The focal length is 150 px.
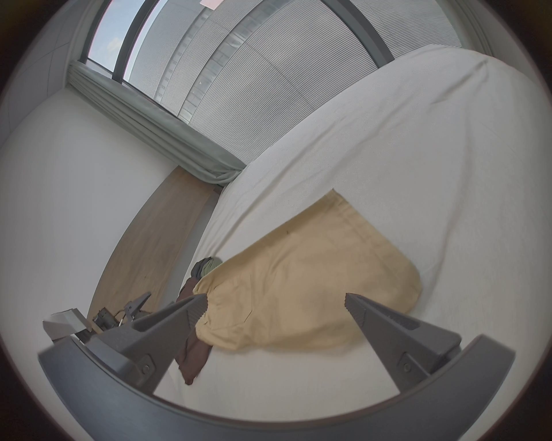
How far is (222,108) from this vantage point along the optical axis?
91.3cm

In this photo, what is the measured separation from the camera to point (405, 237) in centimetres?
15.5

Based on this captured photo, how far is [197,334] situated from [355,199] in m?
0.48

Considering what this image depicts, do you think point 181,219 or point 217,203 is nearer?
point 181,219

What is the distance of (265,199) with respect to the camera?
0.53m

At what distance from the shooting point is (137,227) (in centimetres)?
76.4

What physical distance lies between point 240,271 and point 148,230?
34.89 inches

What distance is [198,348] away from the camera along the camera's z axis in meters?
0.33

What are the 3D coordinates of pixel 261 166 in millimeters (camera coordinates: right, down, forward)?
(-81, -320, 843)

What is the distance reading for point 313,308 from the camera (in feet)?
0.60

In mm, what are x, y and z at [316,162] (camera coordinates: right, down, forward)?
(122, -174, 415)

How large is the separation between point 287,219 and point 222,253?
13.12 inches

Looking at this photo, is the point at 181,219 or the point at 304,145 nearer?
the point at 304,145

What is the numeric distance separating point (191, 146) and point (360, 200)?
125.1 centimetres

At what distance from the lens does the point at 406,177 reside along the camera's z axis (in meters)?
0.19

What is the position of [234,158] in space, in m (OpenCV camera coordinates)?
(-0.340, -0.534, 1.179)

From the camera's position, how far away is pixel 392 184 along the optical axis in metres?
0.20

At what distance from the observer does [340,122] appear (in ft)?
1.45

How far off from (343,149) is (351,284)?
0.34 meters

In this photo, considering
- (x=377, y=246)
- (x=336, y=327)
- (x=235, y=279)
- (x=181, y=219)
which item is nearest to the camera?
(x=336, y=327)

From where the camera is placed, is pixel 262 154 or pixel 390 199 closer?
pixel 390 199

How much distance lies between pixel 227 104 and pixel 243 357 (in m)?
1.34

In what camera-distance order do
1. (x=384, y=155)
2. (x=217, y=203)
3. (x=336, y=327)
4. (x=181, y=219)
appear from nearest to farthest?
(x=336, y=327) < (x=384, y=155) < (x=181, y=219) < (x=217, y=203)
